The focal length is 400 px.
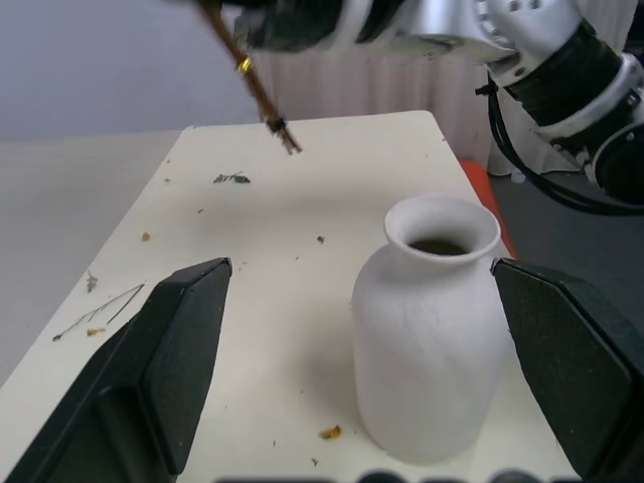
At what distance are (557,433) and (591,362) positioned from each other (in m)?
0.019

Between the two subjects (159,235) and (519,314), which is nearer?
(519,314)

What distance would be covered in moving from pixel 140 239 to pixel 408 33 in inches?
13.25

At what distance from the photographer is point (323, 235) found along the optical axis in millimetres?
403

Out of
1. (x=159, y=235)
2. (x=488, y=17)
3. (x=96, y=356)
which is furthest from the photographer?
(x=159, y=235)

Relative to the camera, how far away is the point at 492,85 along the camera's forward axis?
0.280m

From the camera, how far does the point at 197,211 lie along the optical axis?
0.464 m

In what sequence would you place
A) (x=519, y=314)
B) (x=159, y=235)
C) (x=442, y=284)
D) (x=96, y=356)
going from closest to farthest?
1. (x=96, y=356)
2. (x=519, y=314)
3. (x=442, y=284)
4. (x=159, y=235)

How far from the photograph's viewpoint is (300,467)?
0.227m

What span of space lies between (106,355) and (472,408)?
0.184 meters

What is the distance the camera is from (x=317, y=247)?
387 mm

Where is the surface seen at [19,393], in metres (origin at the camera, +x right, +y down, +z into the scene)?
(-0.212, 0.106, 0.273)

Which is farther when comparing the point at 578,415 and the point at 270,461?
the point at 270,461

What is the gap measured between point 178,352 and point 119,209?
47.7 centimetres

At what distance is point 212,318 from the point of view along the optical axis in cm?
8.8

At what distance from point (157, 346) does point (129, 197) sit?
0.502 meters

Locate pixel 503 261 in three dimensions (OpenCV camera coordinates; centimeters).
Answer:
(4.7, 0.5, 10.2)

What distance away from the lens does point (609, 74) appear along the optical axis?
24.0 cm

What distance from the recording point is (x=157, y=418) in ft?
0.202

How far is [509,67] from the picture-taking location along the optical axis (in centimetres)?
24.9

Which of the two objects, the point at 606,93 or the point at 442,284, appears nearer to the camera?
the point at 442,284

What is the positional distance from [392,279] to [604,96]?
19.1cm

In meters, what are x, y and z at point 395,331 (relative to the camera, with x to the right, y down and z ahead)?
(0.032, 0.039, 0.174)
